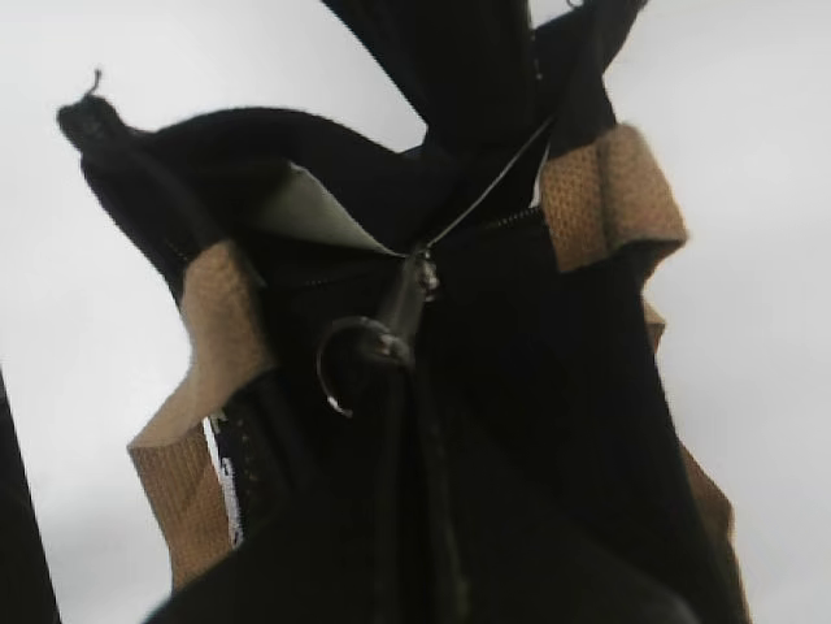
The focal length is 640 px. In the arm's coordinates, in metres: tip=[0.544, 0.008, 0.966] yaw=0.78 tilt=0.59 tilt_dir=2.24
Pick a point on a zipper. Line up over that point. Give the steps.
Zipper: at (517, 219)
Spot straight below the gripper: (375, 402)
Error right in the picture ≈ 0.022 m
Error up in the picture ≈ 0.040 m
Picture right, in the arm's axes = (cos(yaw), sin(yaw)) = (cos(0.78), sin(0.78)) = (0.711, 0.703)
Picture up, in the arm's axes = (-sin(yaw), cos(yaw)) = (-0.703, 0.711)
Move = error right × picture right + error up × picture up = 0.022 × (0.711, 0.703) + 0.040 × (-0.703, 0.711) = (-0.012, 0.044) m
New position = tip + move = (0.544, 0.008) + (-0.012, 0.044) = (0.532, 0.052) m
Length of the move = √((-0.012)² + 0.044²) = 0.046 m
Lined up before the move (within 0.02 m)? 0.046 ≥ 0.02, so no
